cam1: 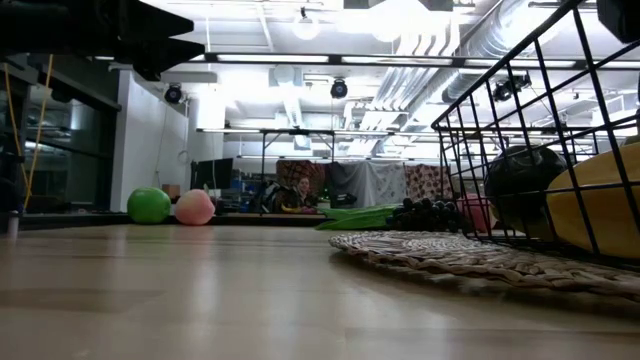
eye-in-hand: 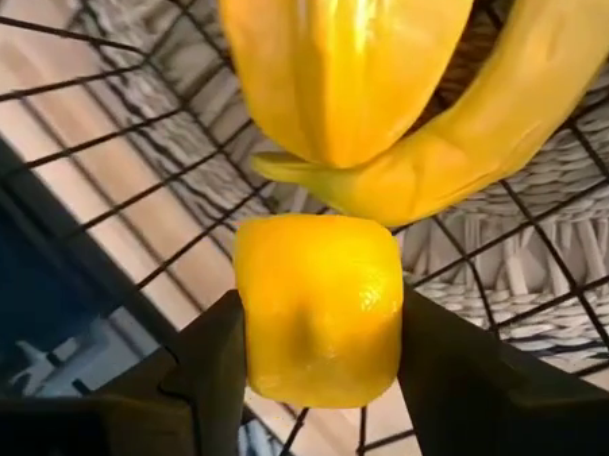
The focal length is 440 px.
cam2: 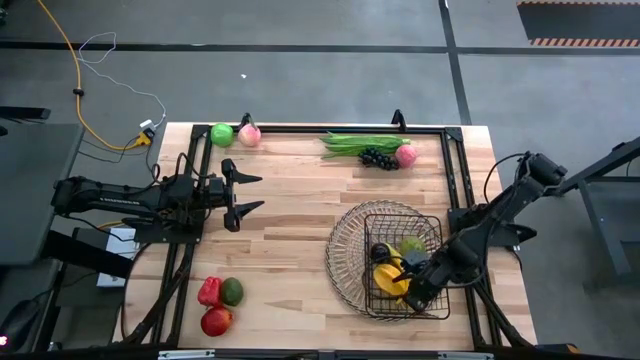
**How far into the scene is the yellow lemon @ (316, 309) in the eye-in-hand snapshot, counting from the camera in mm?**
~89 millimeters

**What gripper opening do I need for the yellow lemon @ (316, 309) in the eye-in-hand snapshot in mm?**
~33 millimeters

